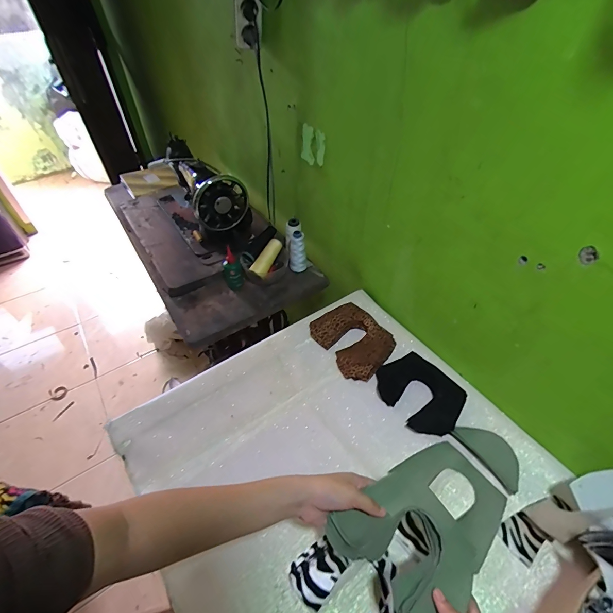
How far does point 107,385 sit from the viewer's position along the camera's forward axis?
1.445 m

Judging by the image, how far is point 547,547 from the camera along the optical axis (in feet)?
1.565

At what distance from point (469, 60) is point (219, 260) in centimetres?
66.9

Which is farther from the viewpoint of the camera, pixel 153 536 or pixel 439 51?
pixel 439 51

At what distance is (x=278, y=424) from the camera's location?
61.6cm

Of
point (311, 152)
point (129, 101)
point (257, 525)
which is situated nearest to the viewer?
point (257, 525)

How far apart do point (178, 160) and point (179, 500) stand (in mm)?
878

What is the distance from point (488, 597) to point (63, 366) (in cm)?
173.4

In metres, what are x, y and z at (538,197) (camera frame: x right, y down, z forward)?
(0.296, -0.139, 0.427)

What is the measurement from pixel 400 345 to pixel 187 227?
696mm

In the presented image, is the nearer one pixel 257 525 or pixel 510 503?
pixel 257 525

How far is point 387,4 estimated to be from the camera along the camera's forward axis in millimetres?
482

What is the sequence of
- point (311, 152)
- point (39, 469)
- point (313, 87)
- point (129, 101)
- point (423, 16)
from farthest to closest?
point (129, 101) > point (39, 469) > point (311, 152) > point (313, 87) > point (423, 16)

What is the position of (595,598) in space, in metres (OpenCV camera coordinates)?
(0.318, 0.321, 0.368)

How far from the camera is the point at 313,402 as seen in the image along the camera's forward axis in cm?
64.7

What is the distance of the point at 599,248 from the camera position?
0.396m

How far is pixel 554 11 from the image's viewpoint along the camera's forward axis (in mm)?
341

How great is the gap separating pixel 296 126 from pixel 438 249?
0.460m

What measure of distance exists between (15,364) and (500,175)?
6.654 feet

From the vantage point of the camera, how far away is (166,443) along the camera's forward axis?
59.2cm

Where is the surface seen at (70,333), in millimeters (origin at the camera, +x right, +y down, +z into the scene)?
(-1162, 133, 1644)

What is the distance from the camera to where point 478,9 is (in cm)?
39.3
